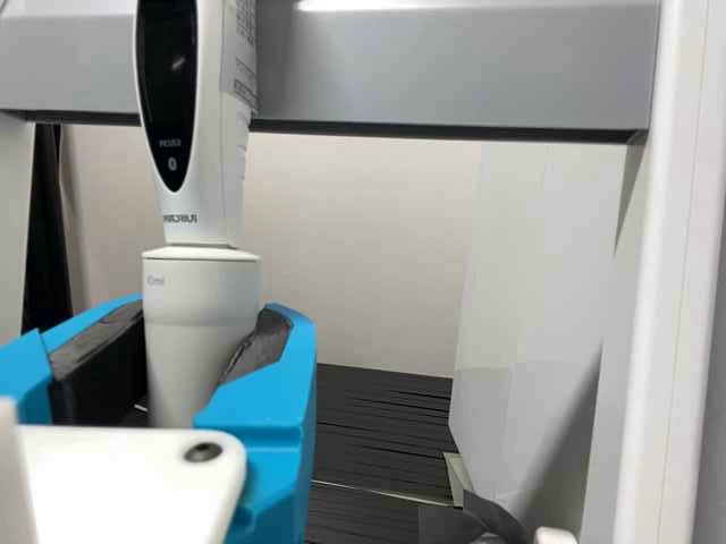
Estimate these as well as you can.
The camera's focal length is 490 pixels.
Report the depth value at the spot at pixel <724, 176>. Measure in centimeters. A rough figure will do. 14 cm.
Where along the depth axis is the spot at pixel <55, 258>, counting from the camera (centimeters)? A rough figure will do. 117 cm.
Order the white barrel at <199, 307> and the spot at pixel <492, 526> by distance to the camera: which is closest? The white barrel at <199, 307>.
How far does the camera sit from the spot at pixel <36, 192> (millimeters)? 1134 mm.
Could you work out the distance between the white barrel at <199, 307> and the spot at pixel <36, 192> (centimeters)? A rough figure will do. 126 cm.
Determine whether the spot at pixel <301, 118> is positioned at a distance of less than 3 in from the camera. No.
